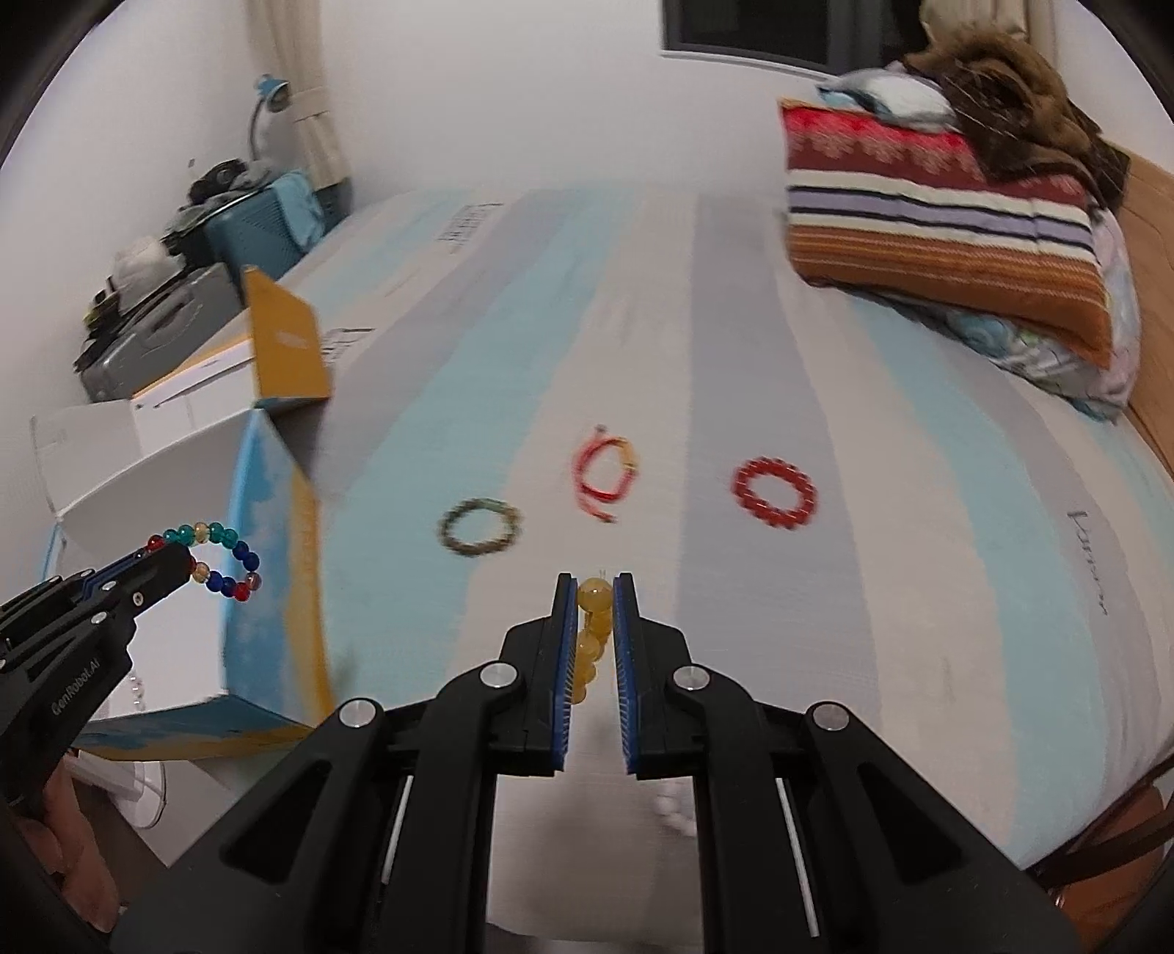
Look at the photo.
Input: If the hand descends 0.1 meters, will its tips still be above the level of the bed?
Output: Yes
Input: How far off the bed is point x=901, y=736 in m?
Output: It's 0.000 meters up.
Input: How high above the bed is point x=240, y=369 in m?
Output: It's 0.067 meters up.
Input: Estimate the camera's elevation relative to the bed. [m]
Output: The camera is at 0.278 meters.
